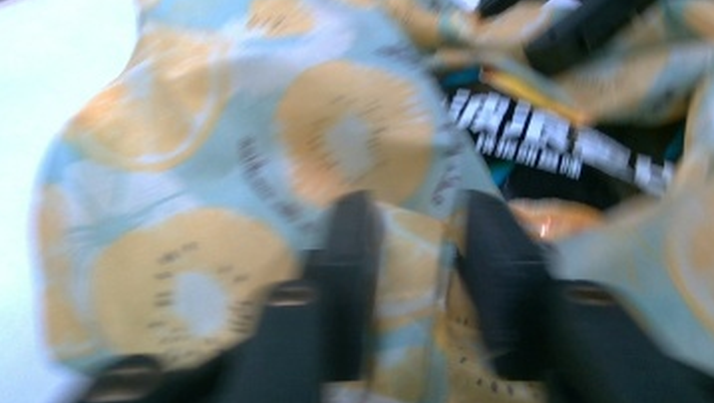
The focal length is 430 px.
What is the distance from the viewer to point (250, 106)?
0.13 meters

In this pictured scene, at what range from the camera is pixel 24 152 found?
0.26 metres

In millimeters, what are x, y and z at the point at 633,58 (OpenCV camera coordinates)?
(109, -56, 165)

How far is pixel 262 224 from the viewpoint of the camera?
0.356 feet

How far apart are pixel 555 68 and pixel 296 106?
10.3cm

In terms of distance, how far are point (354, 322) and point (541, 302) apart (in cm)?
3.3

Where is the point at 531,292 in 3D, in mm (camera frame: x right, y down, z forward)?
(31, 16, 74)

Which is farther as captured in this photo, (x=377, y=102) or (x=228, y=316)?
(x=377, y=102)

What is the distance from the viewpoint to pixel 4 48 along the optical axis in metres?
0.32

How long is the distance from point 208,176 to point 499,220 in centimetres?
7.9

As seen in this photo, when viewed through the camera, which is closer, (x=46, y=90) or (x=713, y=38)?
(x=713, y=38)

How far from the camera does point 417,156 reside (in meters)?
0.12

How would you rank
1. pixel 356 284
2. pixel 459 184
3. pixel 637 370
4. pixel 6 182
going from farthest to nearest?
pixel 6 182 → pixel 459 184 → pixel 356 284 → pixel 637 370

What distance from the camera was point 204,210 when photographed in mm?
112

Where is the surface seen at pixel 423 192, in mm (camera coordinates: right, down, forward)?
(18, -2, 118)

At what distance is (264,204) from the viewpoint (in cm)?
11.5

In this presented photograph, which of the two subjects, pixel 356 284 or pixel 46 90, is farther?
pixel 46 90

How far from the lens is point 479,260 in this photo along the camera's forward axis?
84 mm

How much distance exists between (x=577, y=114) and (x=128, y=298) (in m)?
0.16

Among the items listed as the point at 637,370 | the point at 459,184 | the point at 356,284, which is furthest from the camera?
the point at 459,184

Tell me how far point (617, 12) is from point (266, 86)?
12.1cm

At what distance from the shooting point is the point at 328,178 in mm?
121
